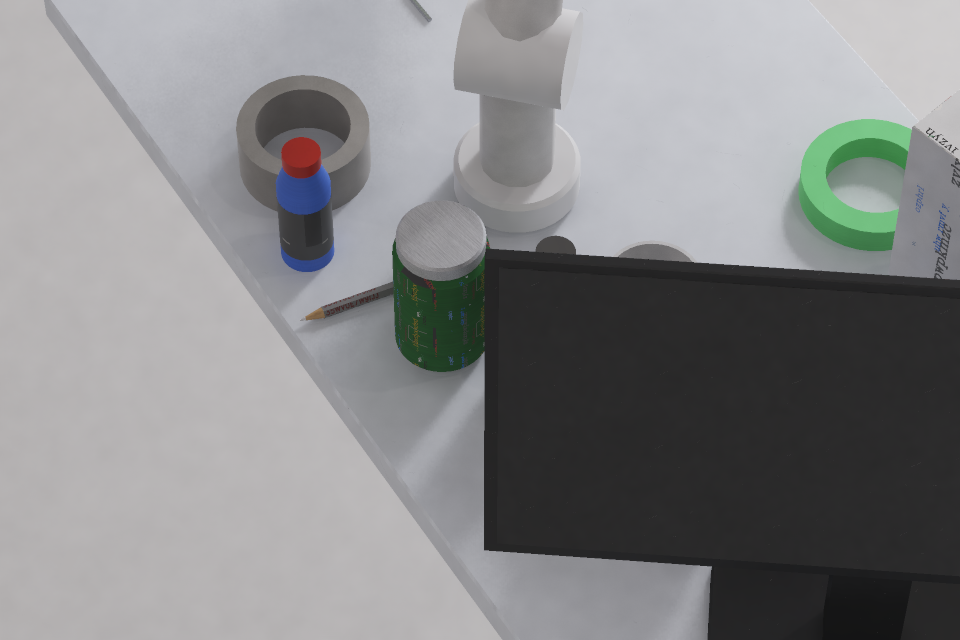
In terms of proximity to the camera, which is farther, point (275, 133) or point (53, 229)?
point (53, 229)

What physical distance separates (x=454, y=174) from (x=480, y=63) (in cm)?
15.9

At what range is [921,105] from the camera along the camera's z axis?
3.916m

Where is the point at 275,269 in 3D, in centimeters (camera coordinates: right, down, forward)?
(-16.0, -4.0, 259.1)

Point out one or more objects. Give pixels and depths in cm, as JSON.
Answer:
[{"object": "jar", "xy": [440, 285], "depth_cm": 244.1}]

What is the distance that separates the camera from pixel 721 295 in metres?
2.042

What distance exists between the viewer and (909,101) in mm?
3920

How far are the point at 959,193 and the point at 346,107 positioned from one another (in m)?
0.508

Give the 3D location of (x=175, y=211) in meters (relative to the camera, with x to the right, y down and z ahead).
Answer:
(-0.352, -0.125, 3.821)

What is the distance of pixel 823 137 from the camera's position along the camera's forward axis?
2.640 m

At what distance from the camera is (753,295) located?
80.30 inches

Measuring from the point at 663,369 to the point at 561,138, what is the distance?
1.791 feet

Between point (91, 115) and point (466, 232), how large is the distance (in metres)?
1.537

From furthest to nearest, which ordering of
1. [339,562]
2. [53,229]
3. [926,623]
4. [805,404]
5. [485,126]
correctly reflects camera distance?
[53,229], [339,562], [485,126], [926,623], [805,404]

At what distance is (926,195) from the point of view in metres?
2.454

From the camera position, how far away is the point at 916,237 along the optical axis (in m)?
2.497

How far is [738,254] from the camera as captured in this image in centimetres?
260.0

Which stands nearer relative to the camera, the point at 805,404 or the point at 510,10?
the point at 805,404
